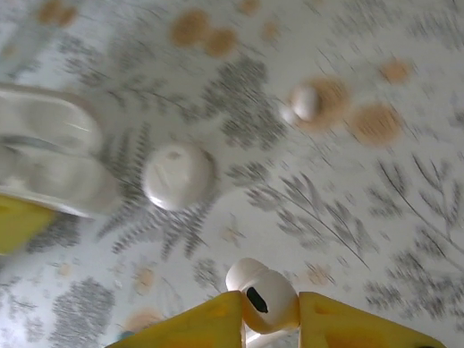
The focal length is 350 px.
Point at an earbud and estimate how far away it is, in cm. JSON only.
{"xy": [262, 302], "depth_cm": 8.3}
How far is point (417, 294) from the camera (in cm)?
17.9
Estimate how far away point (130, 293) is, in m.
0.242
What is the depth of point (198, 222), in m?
0.239
